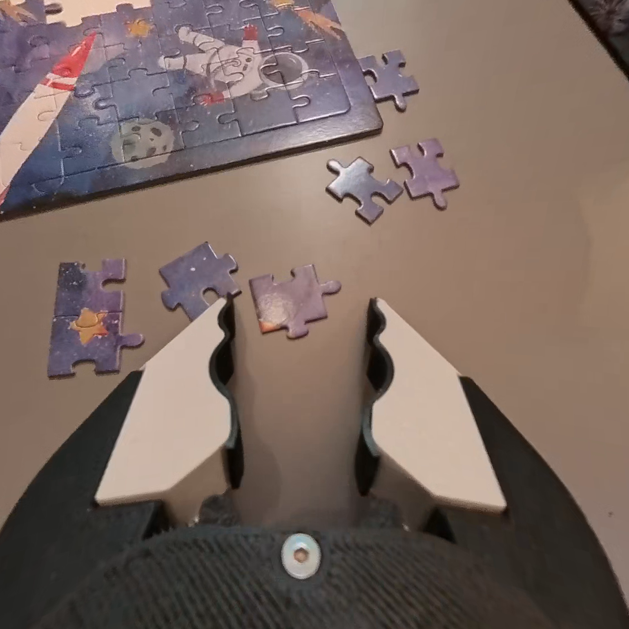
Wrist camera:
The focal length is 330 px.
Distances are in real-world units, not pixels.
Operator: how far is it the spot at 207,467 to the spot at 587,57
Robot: about 29.4 cm
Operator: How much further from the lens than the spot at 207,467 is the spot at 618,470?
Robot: about 7.4 cm
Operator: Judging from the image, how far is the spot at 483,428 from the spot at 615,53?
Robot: about 26.3 cm
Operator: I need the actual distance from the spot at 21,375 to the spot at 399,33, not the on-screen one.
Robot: about 27.4 cm
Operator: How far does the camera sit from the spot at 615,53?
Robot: about 20.8 cm
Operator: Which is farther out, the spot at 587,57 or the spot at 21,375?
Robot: the spot at 587,57
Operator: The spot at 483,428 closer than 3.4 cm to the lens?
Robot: no
